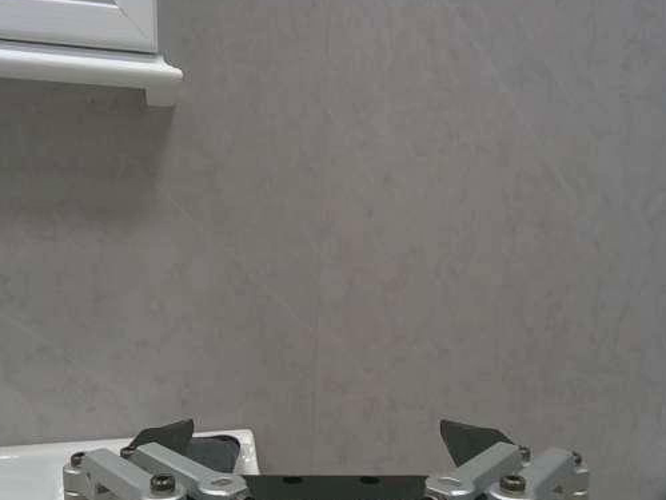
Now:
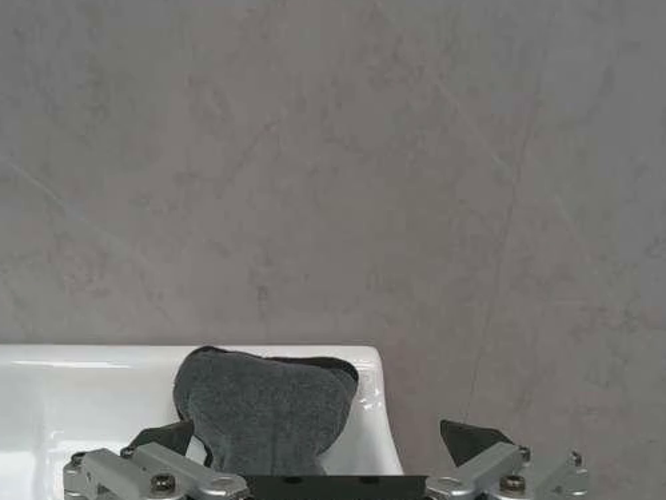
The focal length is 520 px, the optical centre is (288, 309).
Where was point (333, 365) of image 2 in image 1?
[226, 439]
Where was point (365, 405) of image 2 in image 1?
[245, 460]
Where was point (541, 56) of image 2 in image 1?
[314, 277]
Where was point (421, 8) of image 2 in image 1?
[255, 261]
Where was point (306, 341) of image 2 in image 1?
[210, 429]
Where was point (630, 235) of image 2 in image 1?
[378, 357]
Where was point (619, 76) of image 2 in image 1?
[353, 284]
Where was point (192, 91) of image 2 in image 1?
[145, 302]
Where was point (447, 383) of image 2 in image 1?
[296, 448]
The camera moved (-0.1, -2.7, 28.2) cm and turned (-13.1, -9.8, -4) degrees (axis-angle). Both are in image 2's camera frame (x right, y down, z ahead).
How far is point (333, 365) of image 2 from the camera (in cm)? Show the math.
In image 1: (226, 439)
Lens distortion: small
Without the rotation = (226, 439) rotated by (13.1, 9.8, 4) degrees = (312, 316)
Shift in y = 316 − 365 = -49 px
Pixels from centre = 316 − 309 = 7 px
Depth = (focal length × move down − pixels from centre × move ahead) / shift = (520 × (-2.7) − 7 × 28.2) / (-49) = (-1404 − 197.4) / (-49) = -1601.4 / (-49) = 32.7 cm
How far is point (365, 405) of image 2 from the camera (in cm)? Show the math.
In image 1: (245, 460)
Lens distortion: small
Without the rotation = (245, 460) rotated by (13.1, 9.8, 4) degrees = (328, 337)
Shift in y = 337 − 405 = -68 px
Pixels from centre = 337 − 309 = 28 px
Depth = (focal length × move down − pixels from centre × move ahead) / shift = (520 × (-2.7) − 28 × 28.2) / (-68) = (-1404 − 789.6) / (-68) = -2193.6 / (-68) = 32.3 cm
